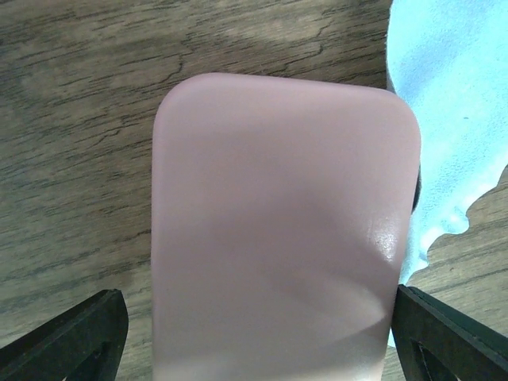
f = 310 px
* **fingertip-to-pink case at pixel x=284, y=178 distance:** 4.3 cm
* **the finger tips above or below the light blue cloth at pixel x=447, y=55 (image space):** below
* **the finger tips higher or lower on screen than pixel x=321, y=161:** lower
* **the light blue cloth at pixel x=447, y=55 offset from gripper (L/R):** 5.3 cm to the right
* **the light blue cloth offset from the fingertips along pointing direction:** 2.4 cm
